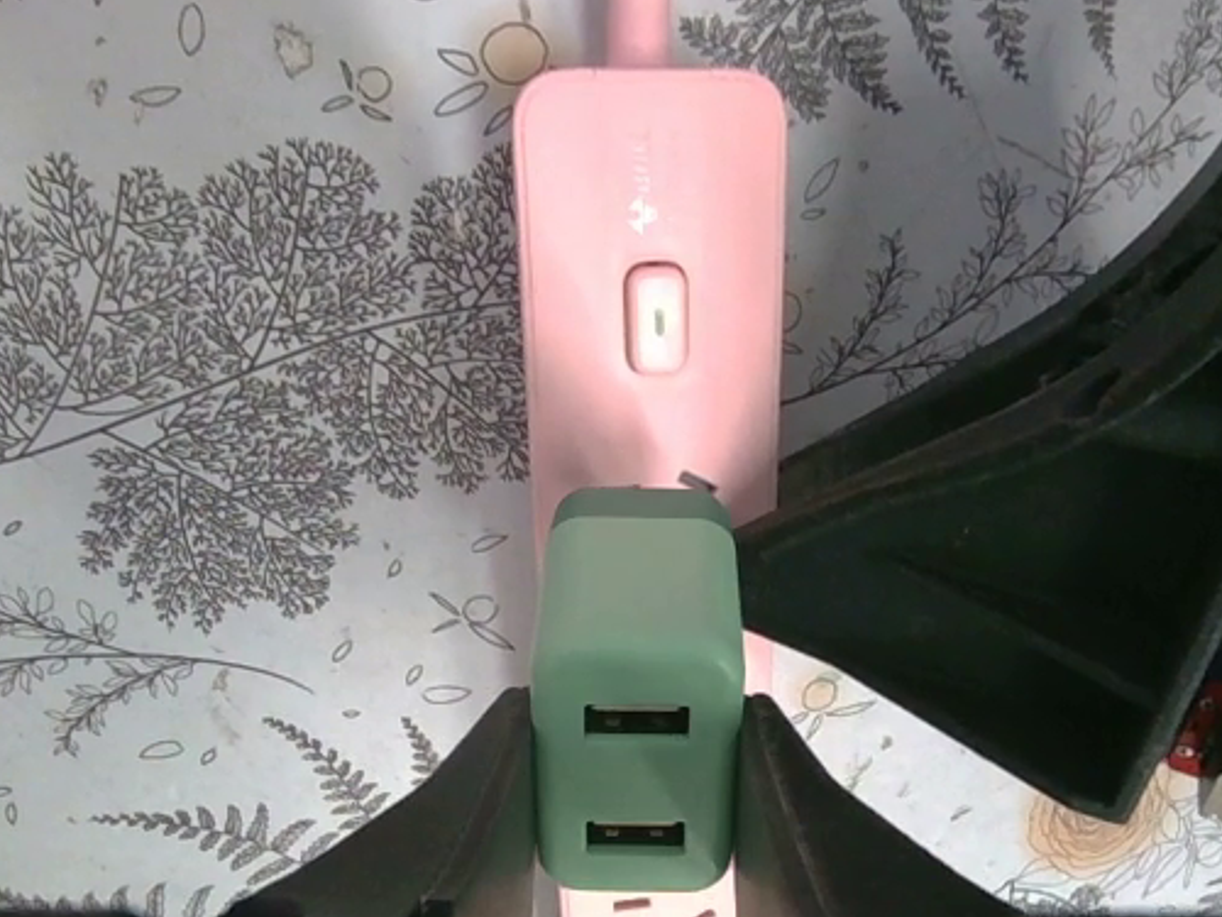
Planning a pinch grasp on the green plug: how wide is it?
A) 0.035 m B) 0.025 m
B)
nearer the camera? the switch or the green plug
A) the green plug B) the switch
A)
The green plug length?
A) 0.055 m B) 0.172 m C) 0.098 m
A)
